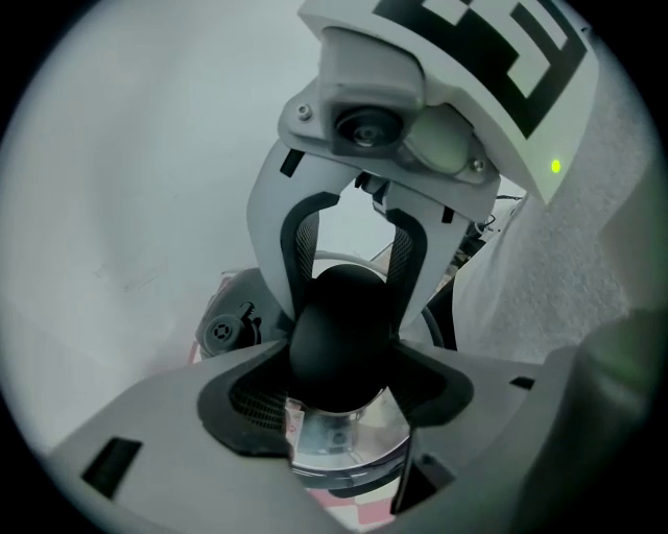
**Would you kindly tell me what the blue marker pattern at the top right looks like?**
It's black and white, not blue, with blocky shapes.

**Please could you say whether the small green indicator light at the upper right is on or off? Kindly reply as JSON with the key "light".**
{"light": "on"}

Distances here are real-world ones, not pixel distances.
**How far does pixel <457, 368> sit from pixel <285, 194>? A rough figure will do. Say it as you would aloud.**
One hundred twelve millimetres.

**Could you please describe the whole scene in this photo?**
A fisheye view shows grey gripper fingers with black textured pads around a dark, rounded object. Below it is a round, shiny, see-through or metallic item over a pink and white checked surface, with a grey device to the left. Another gripper-like part with a camera lens and a black and white marker is at the top, against a pale wall.

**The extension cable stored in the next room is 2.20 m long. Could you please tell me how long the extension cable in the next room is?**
2.20 m

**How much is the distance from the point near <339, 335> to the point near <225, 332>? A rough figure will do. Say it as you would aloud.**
Seventy-four millimetres.

